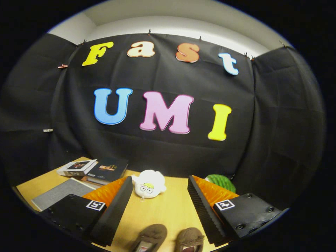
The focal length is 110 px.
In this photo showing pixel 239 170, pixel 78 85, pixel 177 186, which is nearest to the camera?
pixel 177 186

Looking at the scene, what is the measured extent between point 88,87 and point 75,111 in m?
0.260

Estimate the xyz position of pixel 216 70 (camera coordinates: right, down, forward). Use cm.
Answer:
(42.0, -55.3, 81.6)

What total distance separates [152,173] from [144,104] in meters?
0.530

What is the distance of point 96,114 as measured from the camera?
770 millimetres

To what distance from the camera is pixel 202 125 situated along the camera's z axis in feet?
2.763

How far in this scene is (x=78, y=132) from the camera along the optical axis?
746mm

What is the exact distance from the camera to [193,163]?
0.860 metres

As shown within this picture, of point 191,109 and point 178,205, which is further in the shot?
point 191,109

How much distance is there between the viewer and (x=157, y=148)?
0.828 metres

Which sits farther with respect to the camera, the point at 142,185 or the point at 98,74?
the point at 98,74

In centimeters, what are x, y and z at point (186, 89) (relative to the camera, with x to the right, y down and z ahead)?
(13.6, -31.0, 81.2)

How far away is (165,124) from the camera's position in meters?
0.820

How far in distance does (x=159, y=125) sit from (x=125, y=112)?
0.275 metres

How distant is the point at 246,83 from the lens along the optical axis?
84.8cm

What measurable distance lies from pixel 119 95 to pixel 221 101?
79.2cm

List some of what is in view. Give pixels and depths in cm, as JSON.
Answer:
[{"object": "table", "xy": [159, 213], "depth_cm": 35.2}, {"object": "white plush toy", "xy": [148, 184], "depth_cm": 46.6}]

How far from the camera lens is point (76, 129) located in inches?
29.21
